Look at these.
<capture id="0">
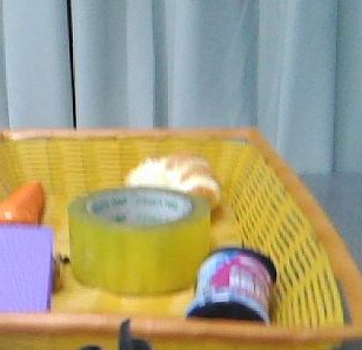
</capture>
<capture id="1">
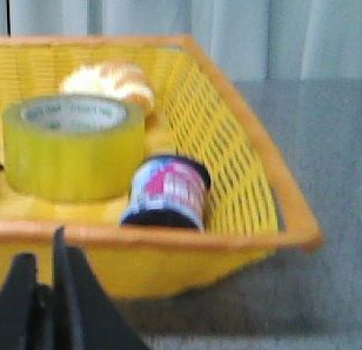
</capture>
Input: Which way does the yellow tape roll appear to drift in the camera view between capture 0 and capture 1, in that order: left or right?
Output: left
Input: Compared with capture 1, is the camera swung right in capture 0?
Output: no
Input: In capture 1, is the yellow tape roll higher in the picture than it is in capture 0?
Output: yes
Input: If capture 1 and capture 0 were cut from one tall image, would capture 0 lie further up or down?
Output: up
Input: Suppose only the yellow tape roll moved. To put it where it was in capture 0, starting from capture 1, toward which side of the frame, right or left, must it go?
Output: right
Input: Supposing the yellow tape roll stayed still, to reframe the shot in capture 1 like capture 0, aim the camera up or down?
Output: up
